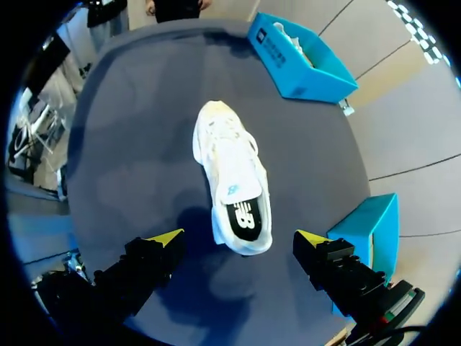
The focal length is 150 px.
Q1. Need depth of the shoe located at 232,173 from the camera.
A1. 0.209 meters.

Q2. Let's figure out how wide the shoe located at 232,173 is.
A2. 0.086 meters.

